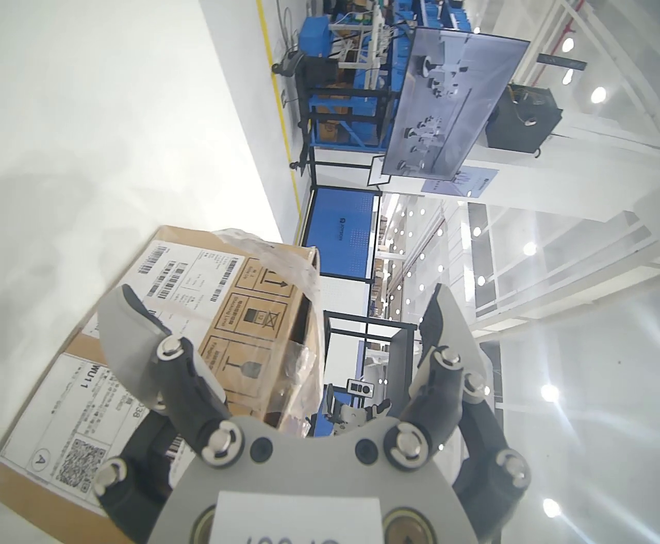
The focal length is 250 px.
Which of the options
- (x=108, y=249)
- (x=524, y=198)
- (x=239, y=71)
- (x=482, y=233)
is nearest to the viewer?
(x=108, y=249)

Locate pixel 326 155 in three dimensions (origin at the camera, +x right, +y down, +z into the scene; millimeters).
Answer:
(156, -1716, 3465)

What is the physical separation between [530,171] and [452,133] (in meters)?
1.705

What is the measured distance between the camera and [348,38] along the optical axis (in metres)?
2.708

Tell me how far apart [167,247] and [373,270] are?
11.133 ft

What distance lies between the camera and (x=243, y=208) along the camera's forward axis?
1.366ft

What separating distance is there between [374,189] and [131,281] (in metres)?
4.118

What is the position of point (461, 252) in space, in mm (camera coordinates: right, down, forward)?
(2974, -499, 4976)

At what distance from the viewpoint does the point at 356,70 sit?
2657 mm

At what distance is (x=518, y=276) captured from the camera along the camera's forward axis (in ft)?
14.427

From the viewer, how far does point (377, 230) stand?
368.5 centimetres

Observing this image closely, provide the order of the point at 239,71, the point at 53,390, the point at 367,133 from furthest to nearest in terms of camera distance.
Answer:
1. the point at 367,133
2. the point at 239,71
3. the point at 53,390

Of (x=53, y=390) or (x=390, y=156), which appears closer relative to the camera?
(x=53, y=390)

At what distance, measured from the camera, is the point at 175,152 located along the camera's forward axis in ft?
0.807

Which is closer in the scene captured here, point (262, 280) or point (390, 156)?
point (262, 280)

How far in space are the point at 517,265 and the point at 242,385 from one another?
568.4cm

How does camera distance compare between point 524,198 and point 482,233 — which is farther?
point 482,233

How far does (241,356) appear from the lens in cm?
16.8

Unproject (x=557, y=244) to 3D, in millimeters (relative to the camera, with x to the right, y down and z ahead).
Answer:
(4022, -528, 3889)

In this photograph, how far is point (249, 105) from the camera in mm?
1639

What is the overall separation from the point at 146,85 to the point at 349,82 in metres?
3.357

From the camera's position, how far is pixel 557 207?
3490 mm

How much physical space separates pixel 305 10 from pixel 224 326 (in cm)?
364.3
